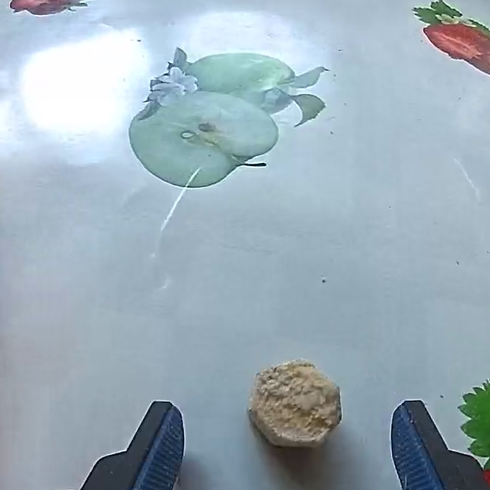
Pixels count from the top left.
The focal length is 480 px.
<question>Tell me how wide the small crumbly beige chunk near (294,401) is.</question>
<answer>About 0.9 inches</answer>
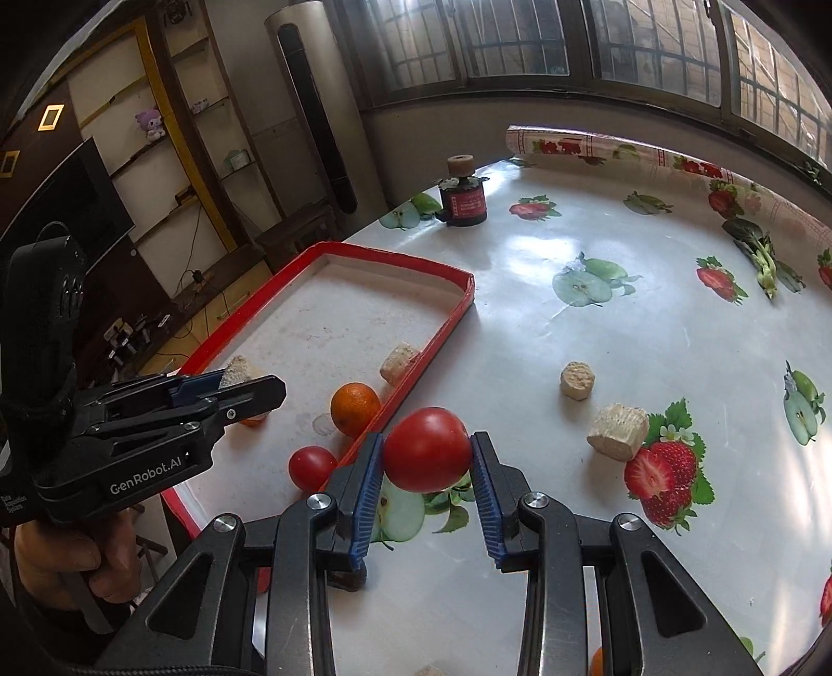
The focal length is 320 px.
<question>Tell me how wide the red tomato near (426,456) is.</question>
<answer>About 1.4 inches</answer>
